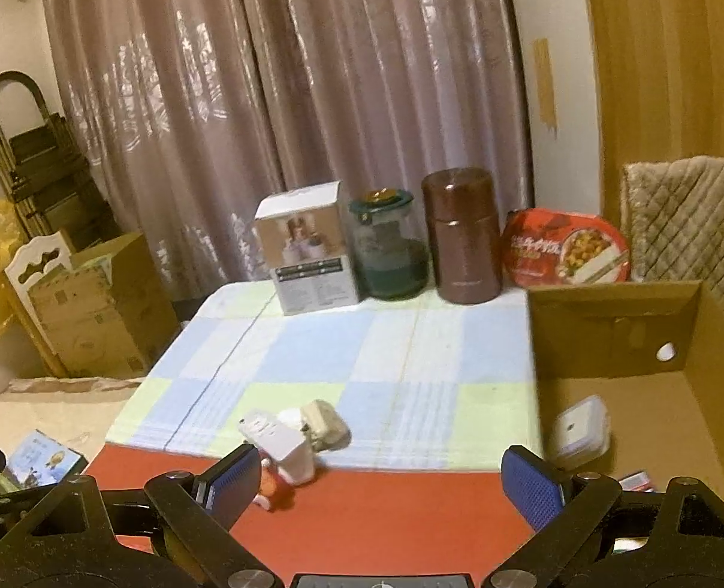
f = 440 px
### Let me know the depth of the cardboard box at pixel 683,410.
approximately 40.0 cm

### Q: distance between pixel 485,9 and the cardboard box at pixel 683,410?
approximately 135.1 cm

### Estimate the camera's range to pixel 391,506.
approximately 40.2 cm

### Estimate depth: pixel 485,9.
approximately 122.6 cm

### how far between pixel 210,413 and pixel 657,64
approximately 87.0 cm

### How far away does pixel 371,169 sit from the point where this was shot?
approximately 160.7 cm

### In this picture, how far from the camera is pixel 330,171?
approximately 157.6 cm

